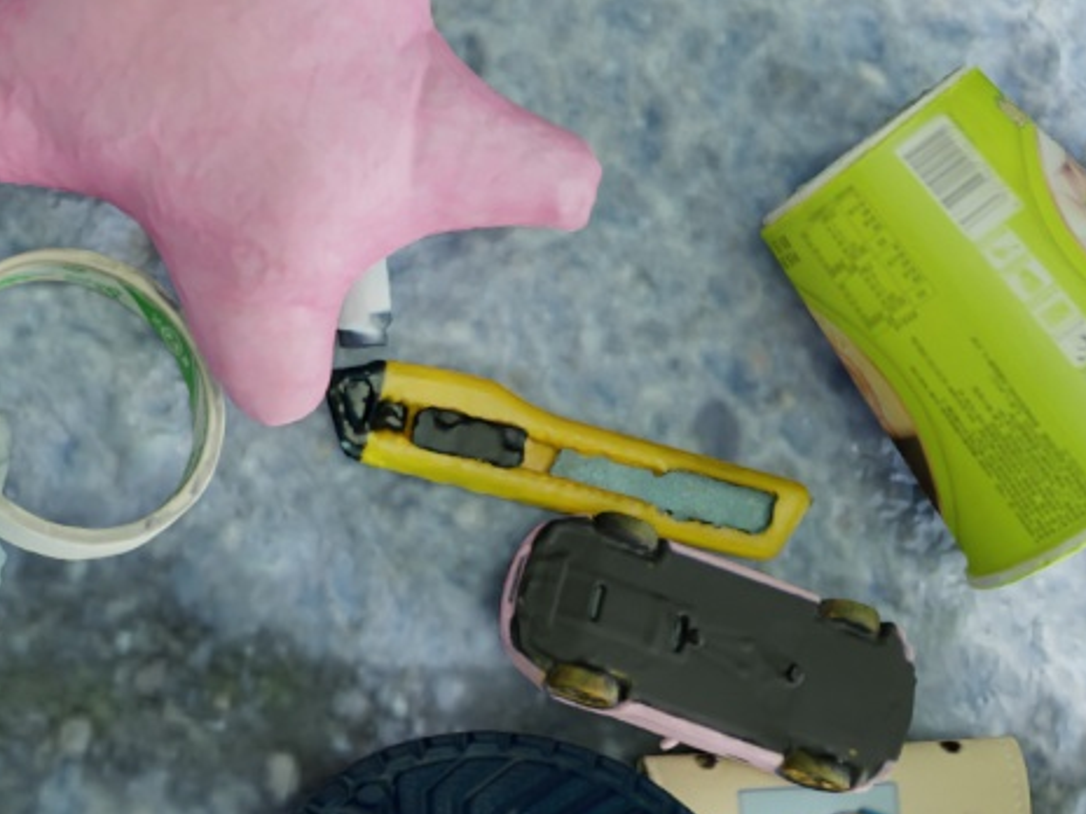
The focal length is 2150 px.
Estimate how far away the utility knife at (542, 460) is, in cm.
62.9
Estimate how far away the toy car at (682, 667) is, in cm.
61.5
